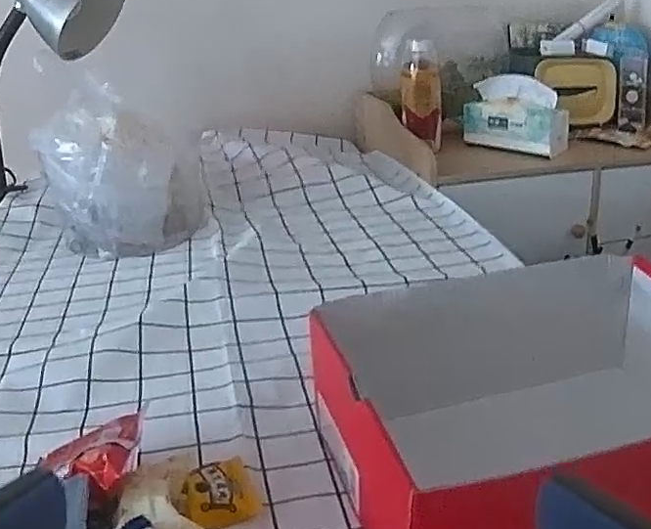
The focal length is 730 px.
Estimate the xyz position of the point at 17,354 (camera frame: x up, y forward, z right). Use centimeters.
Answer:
(-8.9, 68.9, -31.3)

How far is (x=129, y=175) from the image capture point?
0.874 m

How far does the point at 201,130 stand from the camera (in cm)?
128.8

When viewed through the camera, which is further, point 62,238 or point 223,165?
point 223,165

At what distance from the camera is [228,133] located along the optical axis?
126.5cm

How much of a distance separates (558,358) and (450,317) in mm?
115

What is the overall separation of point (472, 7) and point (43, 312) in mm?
990

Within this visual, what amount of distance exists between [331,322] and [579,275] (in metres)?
0.208

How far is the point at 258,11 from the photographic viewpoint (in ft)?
4.070

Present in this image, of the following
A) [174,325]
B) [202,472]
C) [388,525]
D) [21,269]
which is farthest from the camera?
[21,269]

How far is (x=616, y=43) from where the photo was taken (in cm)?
128.6

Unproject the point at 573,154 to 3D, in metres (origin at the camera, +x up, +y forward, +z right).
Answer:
(0.188, 1.172, 0.418)

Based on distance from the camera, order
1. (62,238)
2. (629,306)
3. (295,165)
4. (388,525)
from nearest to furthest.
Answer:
(388,525) → (629,306) → (62,238) → (295,165)

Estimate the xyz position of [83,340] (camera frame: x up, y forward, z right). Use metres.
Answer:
(-0.074, 0.696, -0.242)

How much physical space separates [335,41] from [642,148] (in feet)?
1.930

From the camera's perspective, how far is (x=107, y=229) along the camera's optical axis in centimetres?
90.0

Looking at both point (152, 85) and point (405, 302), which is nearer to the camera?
point (405, 302)

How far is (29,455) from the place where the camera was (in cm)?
53.7

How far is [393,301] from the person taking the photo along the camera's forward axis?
530 millimetres

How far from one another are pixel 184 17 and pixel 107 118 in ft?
1.314

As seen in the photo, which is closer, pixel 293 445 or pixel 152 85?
pixel 293 445

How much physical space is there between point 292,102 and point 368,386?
868 mm

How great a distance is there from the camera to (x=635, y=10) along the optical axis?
1.386 meters
